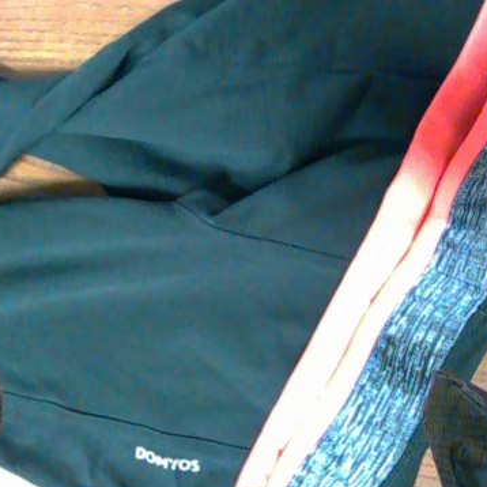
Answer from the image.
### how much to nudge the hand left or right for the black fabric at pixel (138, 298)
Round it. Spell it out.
left by five centimetres

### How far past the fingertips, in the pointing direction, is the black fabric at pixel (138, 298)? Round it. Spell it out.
fifteen centimetres

